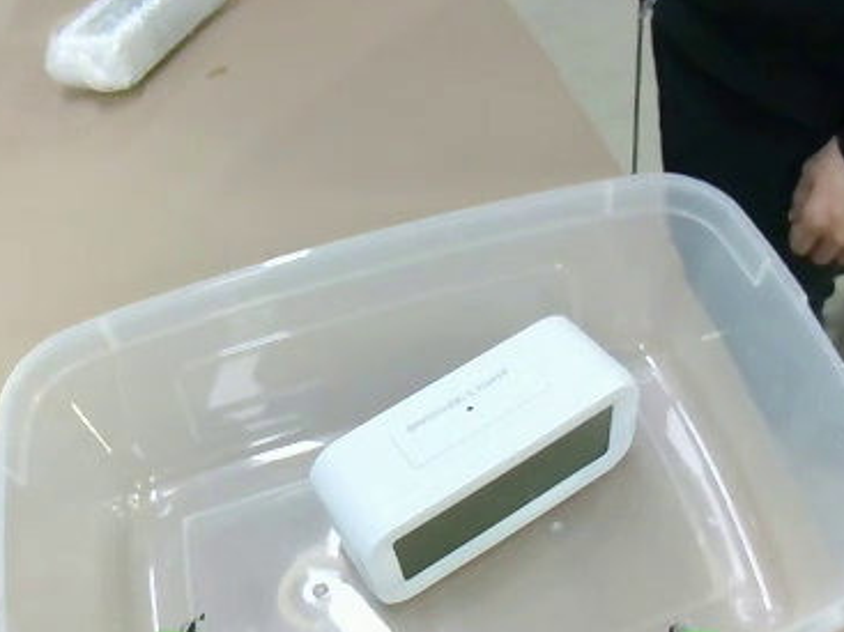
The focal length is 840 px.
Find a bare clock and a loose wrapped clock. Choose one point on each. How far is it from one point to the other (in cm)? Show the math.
Bare clock: at (481, 458), depth ≈ 31.8 cm
Loose wrapped clock: at (136, 19), depth ≈ 58.7 cm
Gap in the image plane ≈ 40.2 cm
Depth gap = 58.7 − 31.8 = 26.9 cm
Total distance = √(gap in the image plane² + depth gap²) = √(40.2² + 26.9²) = 48.4 cm
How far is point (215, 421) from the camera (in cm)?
39.5
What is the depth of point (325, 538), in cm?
38.6
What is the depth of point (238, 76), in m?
0.605
